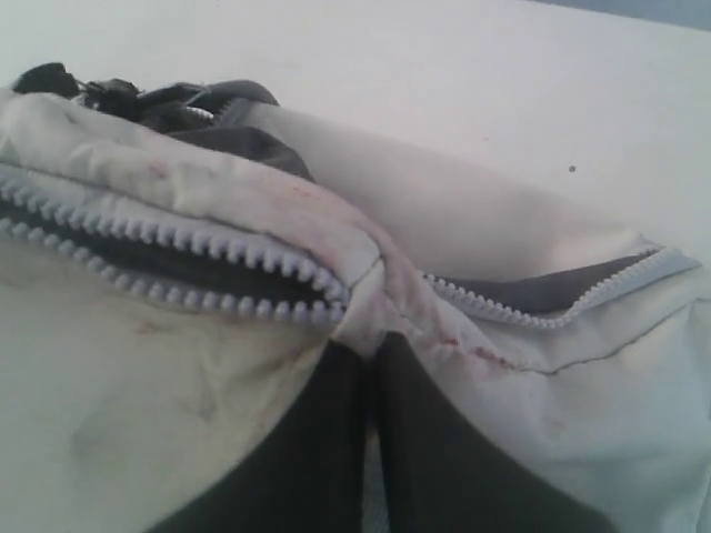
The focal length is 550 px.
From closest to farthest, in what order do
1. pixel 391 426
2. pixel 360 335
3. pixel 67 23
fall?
pixel 391 426 < pixel 360 335 < pixel 67 23

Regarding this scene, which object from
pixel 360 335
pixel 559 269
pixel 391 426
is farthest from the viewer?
pixel 559 269

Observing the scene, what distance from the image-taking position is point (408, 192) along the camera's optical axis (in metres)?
0.279

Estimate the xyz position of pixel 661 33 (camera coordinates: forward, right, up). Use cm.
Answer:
(29.8, 16.6, 11.3)

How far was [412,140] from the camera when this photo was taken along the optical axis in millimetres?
298

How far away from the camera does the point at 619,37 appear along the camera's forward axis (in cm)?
30.3

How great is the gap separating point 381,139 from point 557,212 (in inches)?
3.89

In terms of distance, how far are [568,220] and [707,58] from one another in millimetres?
121

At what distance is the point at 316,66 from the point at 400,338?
256 mm

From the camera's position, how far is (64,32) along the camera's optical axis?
39.1cm

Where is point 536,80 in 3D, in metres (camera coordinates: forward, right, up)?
(0.300, 0.099, 0.089)

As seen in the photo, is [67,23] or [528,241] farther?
[67,23]

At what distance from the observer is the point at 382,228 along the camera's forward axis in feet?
0.890

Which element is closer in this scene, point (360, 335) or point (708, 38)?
point (360, 335)

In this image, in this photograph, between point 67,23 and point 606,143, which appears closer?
point 606,143

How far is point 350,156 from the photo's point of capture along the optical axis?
11.45 inches

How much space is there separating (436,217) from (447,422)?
195mm

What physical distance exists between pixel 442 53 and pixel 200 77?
151mm

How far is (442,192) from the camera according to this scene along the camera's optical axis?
10.90 inches

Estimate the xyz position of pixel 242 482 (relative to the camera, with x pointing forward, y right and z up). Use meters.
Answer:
(0.067, -0.014, -0.029)

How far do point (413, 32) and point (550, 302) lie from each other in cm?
19.3

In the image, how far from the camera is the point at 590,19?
0.312 meters

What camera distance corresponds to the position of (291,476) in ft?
0.224
